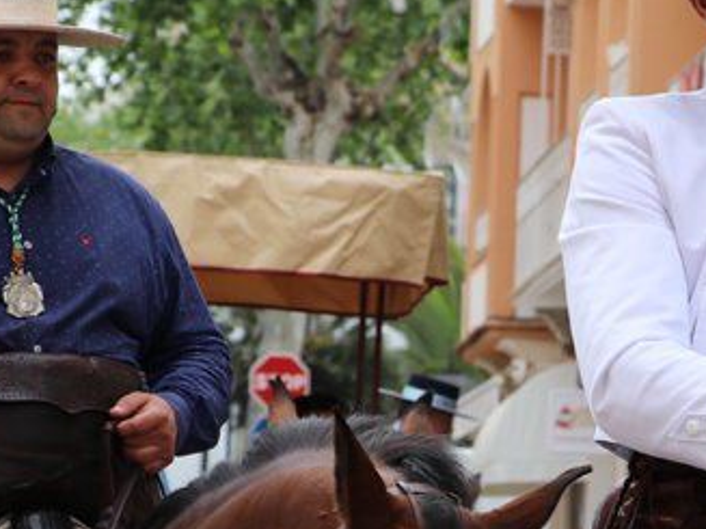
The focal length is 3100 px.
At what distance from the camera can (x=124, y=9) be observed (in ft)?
144

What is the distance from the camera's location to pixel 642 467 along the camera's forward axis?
5010mm

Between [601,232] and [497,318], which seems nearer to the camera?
[601,232]

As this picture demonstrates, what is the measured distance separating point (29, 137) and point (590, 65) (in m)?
32.4

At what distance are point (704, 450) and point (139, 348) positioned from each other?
2.81m

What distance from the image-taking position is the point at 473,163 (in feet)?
158

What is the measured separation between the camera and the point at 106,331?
7.14 metres

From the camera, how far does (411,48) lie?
46736 millimetres

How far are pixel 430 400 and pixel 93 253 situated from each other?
643 cm

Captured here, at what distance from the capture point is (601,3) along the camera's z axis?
122 feet

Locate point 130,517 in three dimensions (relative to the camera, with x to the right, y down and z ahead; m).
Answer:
(-0.50, 0.57, 7.06)

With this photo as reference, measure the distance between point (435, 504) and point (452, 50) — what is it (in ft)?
151

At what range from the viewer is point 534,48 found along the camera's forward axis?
4522 cm

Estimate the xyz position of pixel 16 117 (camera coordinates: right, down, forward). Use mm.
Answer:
(-745, -325, 6978)

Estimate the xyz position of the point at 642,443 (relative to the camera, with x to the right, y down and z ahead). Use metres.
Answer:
(0.45, 0.28, 4.80)

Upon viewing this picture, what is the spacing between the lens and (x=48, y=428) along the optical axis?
6929mm

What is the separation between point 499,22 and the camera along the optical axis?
45.3 meters

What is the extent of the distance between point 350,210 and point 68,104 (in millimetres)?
51555

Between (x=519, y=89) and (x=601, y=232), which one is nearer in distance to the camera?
(x=601, y=232)

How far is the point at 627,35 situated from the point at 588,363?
3020cm
